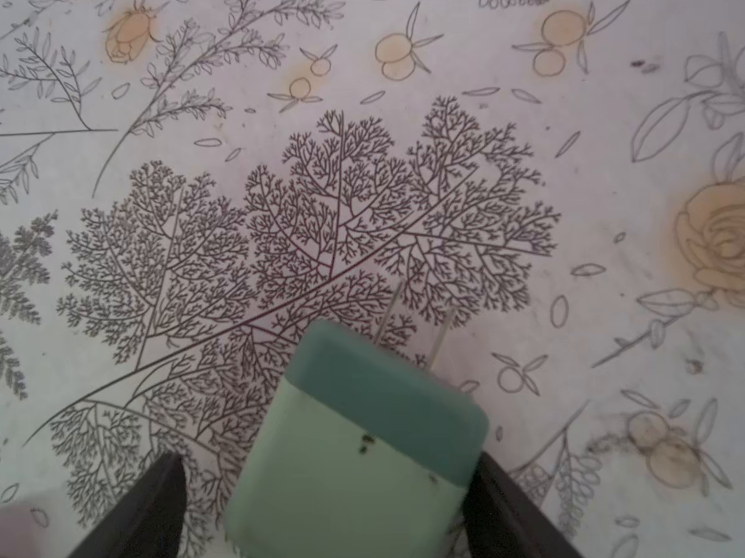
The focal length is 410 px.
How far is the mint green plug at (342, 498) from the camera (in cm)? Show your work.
True size ~ 4.4 cm
Edges: (247, 458), (449, 544)
Size in the image = sqrt((449 - 247)**2 + (544 - 458)**2) = 220 px
Distance from the camera = focal length * true size / size in the image = 410 * 4.4 / 220 = 8.2 cm
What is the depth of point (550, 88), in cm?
11.8
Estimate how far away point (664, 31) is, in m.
0.12
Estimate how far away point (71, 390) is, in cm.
12.4
